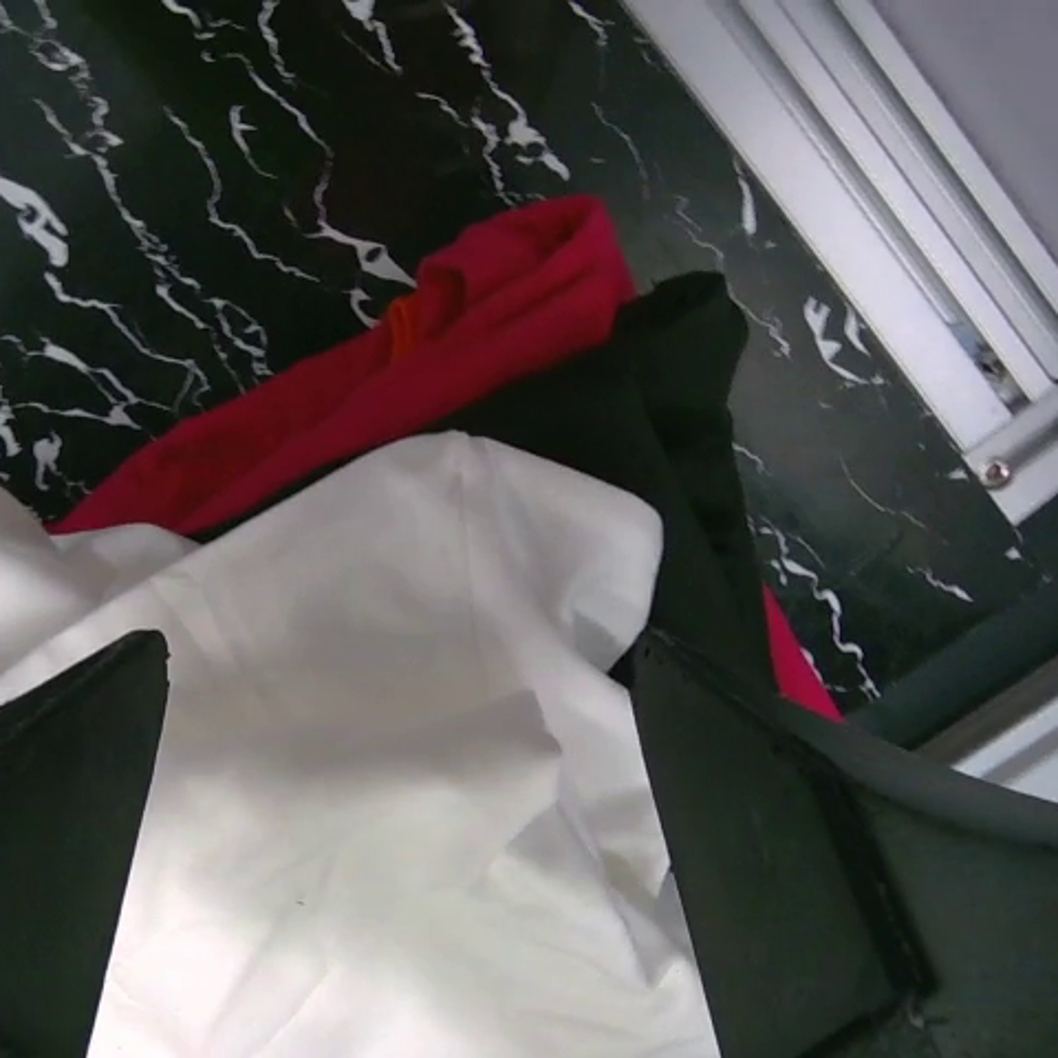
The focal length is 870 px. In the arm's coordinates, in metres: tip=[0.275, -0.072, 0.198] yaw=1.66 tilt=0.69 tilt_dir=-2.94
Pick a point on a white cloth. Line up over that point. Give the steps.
White cloth: at (402, 854)
Spot straight below the gripper: (416, 583)
Offset right in the image ≈ -0.001 m
Offset up in the image ≈ -0.049 m
Image right, in the arm's axes = (cos(yaw), sin(yaw)) = (cos(1.66), sin(1.66)) = (-0.089, 0.996)
Image up, in the arm's axes = (-sin(yaw), cos(yaw)) = (-0.996, -0.089)
Move = offset right × image right + offset up × image up = -0.001 × (-0.089, 0.996) + (-0.049) × (-0.996, -0.089) = (0.049, 0.003) m
Goal = tip + move = (0.275, -0.072) + (0.049, 0.003) = (0.324, -0.069) m
Distance to move = √(0.049² + 0.003²) = 0.049 m
Lined up already (within 0.02 m)? 0.049 ≥ 0.02, so no
